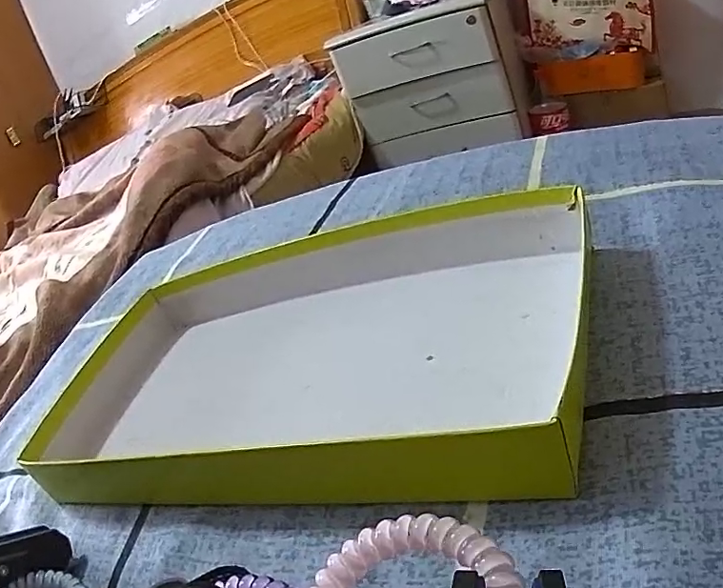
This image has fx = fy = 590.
Prompt: Can the camera see the brown blanket right now? Write 1 for yes and 0 for no.
Response: 1

